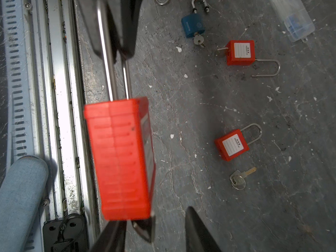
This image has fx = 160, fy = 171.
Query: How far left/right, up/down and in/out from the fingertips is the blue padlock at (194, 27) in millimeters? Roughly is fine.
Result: 77 mm to the right, 97 mm up, 289 mm forward
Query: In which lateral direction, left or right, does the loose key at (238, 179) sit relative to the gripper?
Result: right
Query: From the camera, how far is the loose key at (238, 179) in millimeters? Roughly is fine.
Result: around 296 mm
